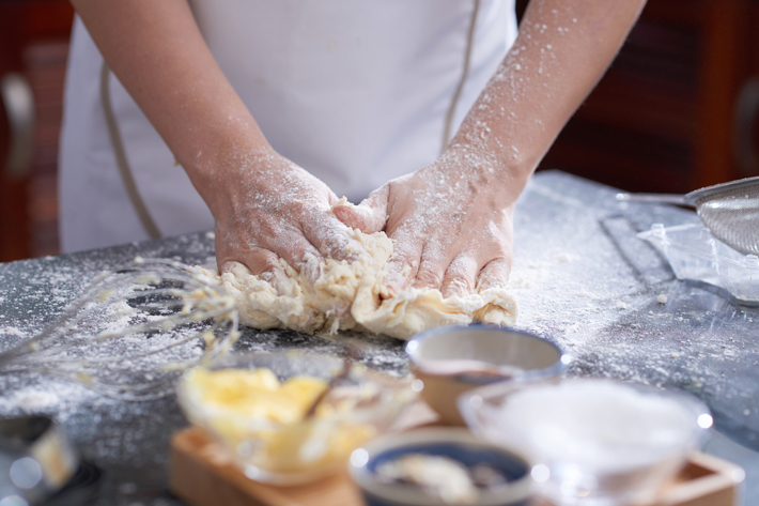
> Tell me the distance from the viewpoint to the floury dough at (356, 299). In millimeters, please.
933 millimeters
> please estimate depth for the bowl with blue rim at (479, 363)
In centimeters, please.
76.2 centimeters
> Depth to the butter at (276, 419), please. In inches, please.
27.2 inches
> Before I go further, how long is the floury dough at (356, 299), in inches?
10.4 inches
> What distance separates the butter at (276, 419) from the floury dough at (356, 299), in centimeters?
25.5 centimeters
